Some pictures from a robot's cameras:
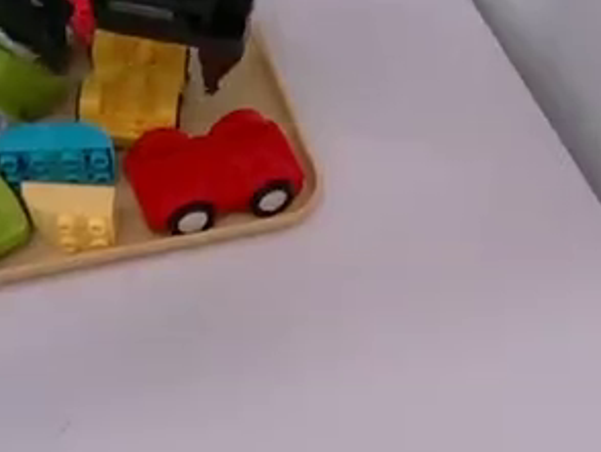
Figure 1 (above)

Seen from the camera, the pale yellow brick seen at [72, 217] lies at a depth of 42.8 cm.
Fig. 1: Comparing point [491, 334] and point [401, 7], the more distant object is point [401, 7].
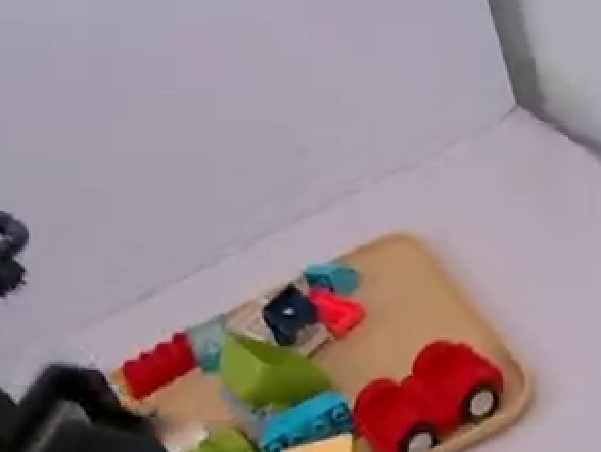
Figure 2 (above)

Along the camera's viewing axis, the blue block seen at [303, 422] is 51.9 cm out.
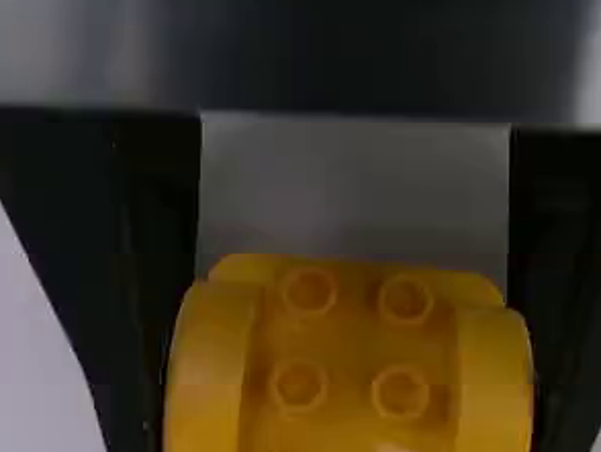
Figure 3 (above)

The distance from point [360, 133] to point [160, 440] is 8.3 cm.
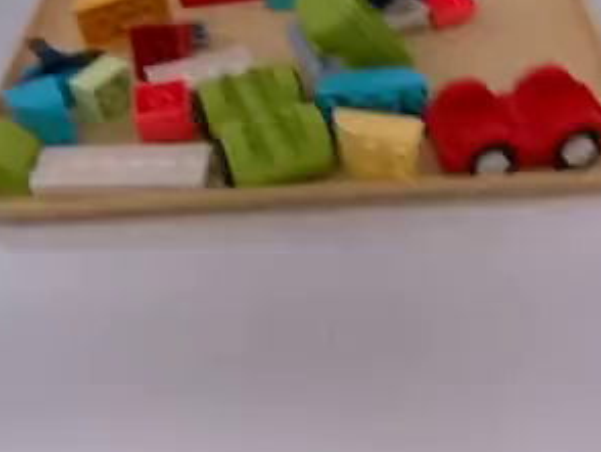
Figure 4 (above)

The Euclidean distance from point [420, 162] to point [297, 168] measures 7.0 cm.
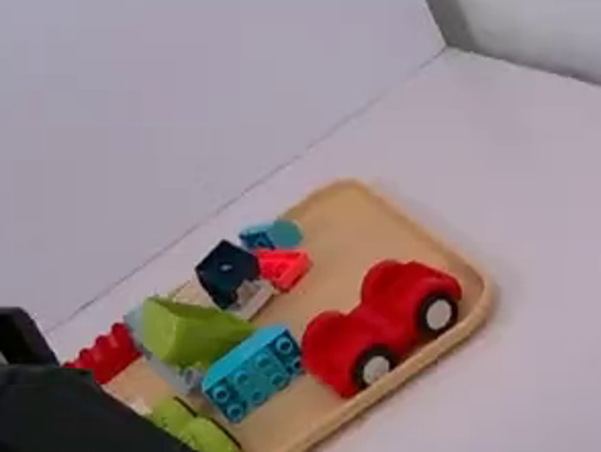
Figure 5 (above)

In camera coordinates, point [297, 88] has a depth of 78.4 cm.
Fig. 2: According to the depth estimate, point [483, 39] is 81.0 cm from the camera.
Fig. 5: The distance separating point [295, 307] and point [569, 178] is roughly 20.2 cm.
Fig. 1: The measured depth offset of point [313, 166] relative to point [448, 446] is 9.4 cm.
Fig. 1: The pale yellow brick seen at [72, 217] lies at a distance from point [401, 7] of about 31.4 cm.
